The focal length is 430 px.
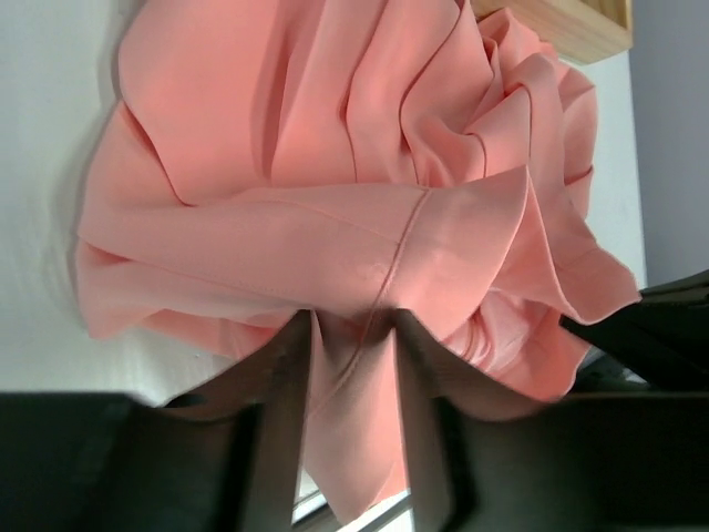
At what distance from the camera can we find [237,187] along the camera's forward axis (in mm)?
210

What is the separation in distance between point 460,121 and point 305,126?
103mm

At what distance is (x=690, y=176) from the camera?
0.635 metres

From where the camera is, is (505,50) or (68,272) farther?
(505,50)

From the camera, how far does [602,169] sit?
21.31 inches

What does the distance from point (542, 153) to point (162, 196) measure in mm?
222

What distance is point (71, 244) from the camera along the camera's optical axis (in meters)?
0.184

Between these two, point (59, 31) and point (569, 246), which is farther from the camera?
point (569, 246)

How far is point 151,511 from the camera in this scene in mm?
42

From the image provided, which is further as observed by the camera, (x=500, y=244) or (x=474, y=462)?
(x=500, y=244)

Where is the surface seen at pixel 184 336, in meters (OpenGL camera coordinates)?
(-0.078, -0.030, -0.194)

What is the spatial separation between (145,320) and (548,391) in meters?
0.246

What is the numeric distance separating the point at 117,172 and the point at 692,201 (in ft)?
2.486

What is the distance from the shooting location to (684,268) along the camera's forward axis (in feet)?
2.173

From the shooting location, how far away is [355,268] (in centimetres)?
14.0

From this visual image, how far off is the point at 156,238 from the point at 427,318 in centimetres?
10.4

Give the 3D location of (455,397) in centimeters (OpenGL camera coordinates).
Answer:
(1.7, -2.2, -7.6)

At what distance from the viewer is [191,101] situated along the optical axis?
0.196 metres

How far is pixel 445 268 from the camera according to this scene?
151 mm

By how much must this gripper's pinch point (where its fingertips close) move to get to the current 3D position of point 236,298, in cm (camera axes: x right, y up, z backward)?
(-4.1, 0.7, -0.2)

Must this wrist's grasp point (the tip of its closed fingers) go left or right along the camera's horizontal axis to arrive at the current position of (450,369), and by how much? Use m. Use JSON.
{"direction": "right", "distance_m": 0.022}

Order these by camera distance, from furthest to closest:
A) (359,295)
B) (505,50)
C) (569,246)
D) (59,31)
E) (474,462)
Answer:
(505,50)
(569,246)
(59,31)
(359,295)
(474,462)

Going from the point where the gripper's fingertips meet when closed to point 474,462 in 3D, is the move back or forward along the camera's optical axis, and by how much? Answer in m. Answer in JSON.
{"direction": "back", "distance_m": 0.096}

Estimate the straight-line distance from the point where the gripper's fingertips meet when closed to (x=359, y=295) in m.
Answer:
0.014

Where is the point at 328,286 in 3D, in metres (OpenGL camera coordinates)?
(-0.010, -0.006, -0.140)

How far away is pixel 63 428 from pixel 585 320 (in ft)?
0.799

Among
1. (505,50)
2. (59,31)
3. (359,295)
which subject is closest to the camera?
(359,295)
